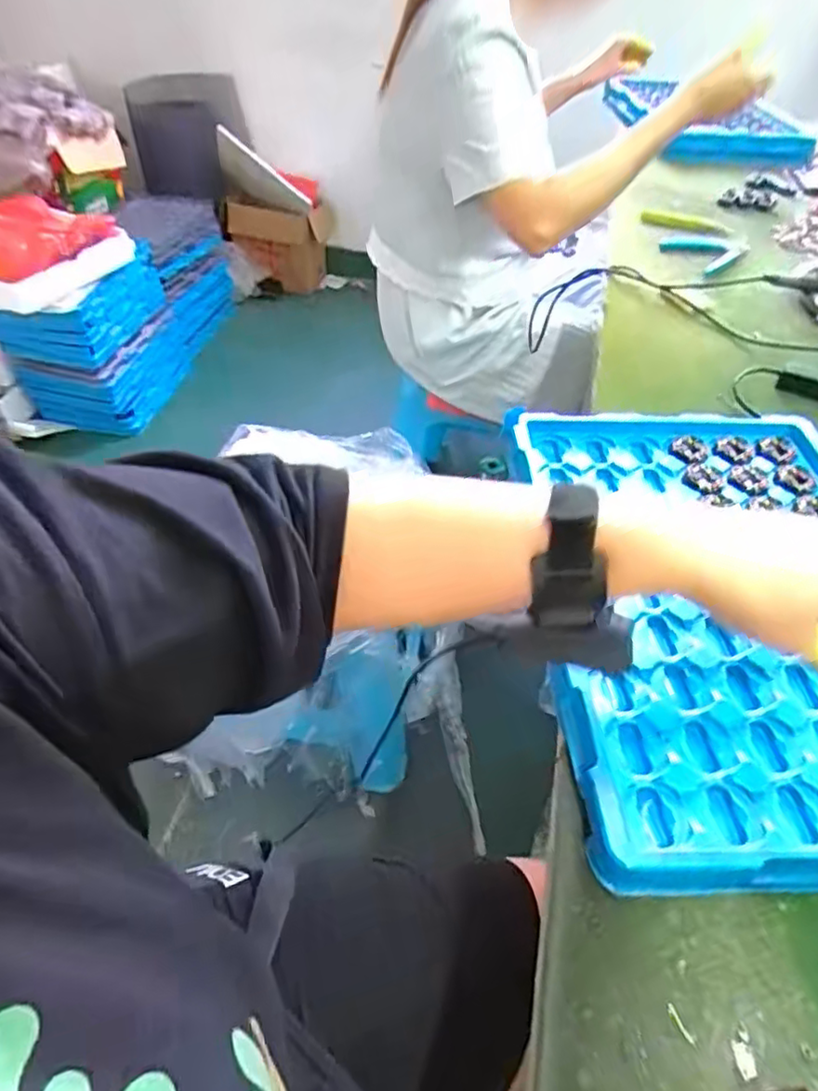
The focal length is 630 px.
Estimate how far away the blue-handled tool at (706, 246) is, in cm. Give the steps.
Opposite edges: (658, 245), (747, 253)
Physical size across the line of sight ≈ 12.1 cm
Size in the image = √((747 − 658)² + (253 − 245)²) = 89 px
Depth = focal length × physical size / size in the image = 630 × 12.1 / 89 = 85.7 cm
